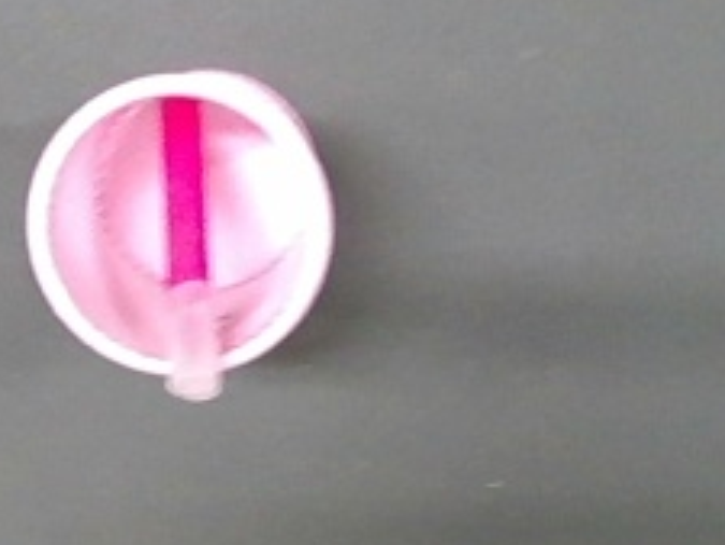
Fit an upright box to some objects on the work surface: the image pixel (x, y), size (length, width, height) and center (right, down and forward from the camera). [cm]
1. pink cup: [178, 227]; [9.1, 9.0, 9.6]; [-5.7, -2.0, 42.4] cm

